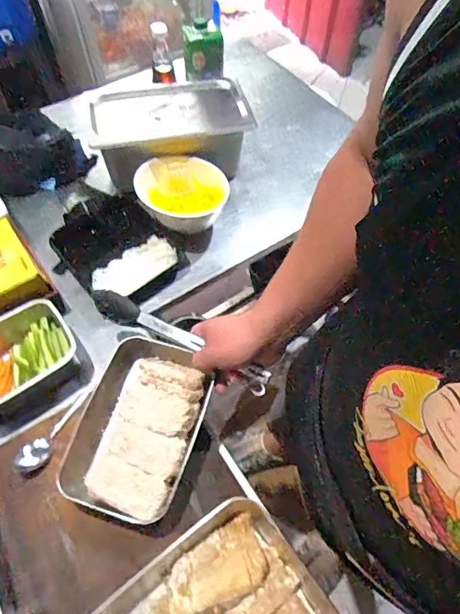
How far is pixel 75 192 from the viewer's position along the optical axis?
0.915 metres

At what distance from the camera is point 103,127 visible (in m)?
0.812

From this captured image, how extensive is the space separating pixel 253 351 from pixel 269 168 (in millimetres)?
559

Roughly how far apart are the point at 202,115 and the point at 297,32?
202.2 centimetres

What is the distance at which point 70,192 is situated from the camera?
91.3cm

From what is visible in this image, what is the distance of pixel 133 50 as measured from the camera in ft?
6.211

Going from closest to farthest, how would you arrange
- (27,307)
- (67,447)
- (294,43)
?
(67,447) → (27,307) → (294,43)

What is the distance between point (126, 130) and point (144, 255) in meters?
0.238

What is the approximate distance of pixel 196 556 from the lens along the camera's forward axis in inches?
21.18

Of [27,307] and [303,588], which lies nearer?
[303,588]

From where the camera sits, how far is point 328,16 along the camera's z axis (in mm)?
2186

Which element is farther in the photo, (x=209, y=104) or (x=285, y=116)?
(x=285, y=116)

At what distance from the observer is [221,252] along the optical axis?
33.50 inches

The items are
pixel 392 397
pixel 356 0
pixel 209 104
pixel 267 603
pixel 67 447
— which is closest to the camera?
pixel 392 397

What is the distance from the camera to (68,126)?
3.321 feet

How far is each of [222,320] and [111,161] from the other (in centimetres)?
41.8

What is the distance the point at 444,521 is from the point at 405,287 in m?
0.195

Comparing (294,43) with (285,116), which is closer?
(285,116)

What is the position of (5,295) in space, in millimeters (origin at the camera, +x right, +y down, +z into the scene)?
(-350, -18, 691)

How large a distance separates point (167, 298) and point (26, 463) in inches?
13.45

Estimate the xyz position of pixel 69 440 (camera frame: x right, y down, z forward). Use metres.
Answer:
(-0.227, 0.188, 0.632)

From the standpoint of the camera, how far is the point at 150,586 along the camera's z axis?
55.0 cm

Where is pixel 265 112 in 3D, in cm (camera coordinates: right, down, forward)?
(8.8, -47.8, 106.8)
